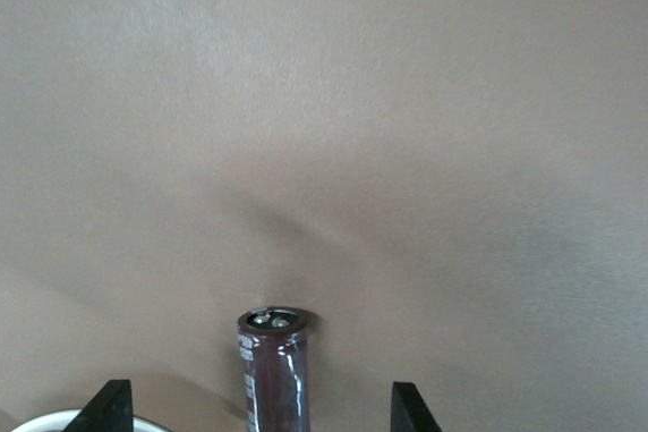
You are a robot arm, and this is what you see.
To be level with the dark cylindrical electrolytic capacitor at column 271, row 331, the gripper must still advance 0.014 meters.
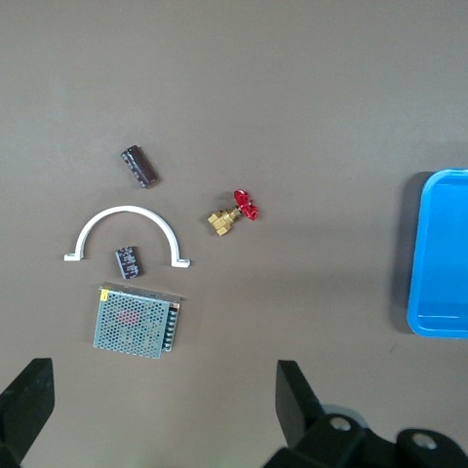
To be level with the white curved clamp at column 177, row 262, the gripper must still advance 0.432 meters.
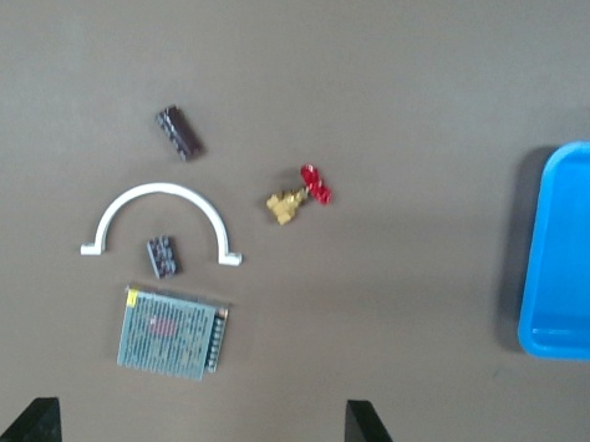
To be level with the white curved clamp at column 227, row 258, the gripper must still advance 0.432 meters.
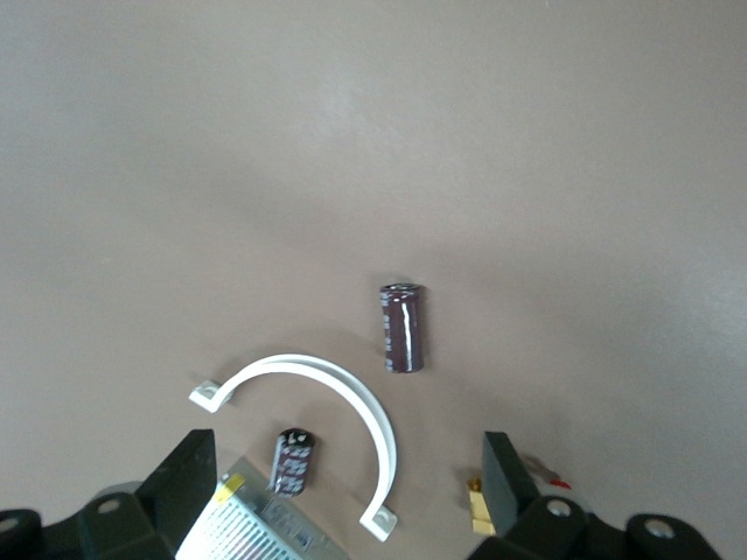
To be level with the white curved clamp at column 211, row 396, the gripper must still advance 0.211 meters.
